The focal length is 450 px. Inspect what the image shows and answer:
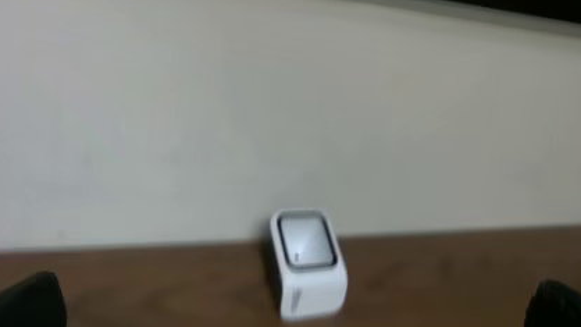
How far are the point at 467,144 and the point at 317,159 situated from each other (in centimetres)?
24.9

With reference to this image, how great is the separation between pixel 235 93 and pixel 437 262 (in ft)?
1.41

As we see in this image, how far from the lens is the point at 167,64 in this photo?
1.660ft

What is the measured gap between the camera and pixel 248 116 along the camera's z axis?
56.7 cm

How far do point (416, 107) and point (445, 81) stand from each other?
54 mm

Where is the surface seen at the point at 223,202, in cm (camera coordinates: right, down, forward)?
(-9.2, 5.3, 62.8)

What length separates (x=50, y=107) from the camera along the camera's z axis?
0.50 meters

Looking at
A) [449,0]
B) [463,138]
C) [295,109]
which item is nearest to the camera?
[295,109]

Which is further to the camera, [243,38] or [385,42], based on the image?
[385,42]

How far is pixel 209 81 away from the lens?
529 millimetres

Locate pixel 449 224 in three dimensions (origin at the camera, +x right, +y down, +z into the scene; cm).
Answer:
(28.0, 10.7, 78.8)

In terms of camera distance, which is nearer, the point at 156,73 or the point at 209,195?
the point at 156,73

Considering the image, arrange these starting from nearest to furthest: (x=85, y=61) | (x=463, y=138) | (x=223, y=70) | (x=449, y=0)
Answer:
(x=85, y=61) < (x=223, y=70) < (x=449, y=0) < (x=463, y=138)

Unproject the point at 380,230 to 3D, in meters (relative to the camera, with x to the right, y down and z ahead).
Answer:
(0.148, 0.110, 0.746)

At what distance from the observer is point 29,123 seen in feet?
1.64

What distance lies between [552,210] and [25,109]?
881mm

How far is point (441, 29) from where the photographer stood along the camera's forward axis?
1.888ft

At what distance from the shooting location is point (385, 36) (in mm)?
558

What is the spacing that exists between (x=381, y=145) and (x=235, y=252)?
26.0 centimetres

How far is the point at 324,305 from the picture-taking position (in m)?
0.57

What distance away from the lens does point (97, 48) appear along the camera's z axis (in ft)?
1.56

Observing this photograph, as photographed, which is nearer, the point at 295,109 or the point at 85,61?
the point at 85,61

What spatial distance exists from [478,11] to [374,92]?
19.2cm
